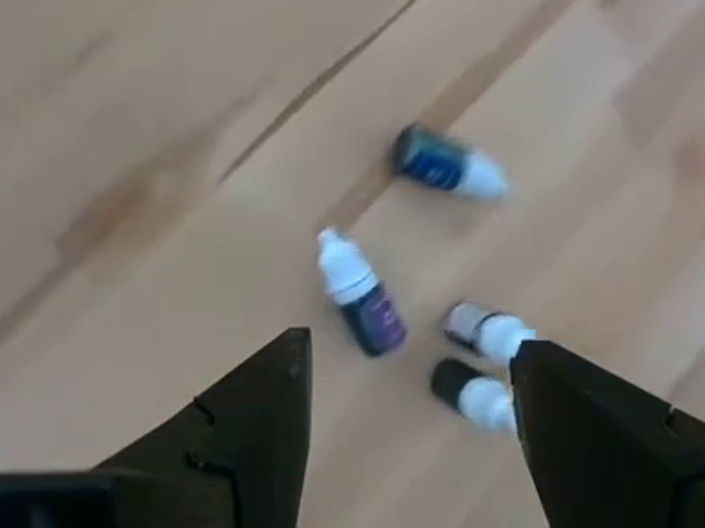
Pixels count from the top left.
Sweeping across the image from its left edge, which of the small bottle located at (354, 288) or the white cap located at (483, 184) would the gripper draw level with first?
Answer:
The small bottle
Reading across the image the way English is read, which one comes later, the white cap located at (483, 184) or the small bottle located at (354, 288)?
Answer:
The white cap
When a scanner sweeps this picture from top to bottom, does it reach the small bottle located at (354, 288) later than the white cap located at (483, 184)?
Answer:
Yes
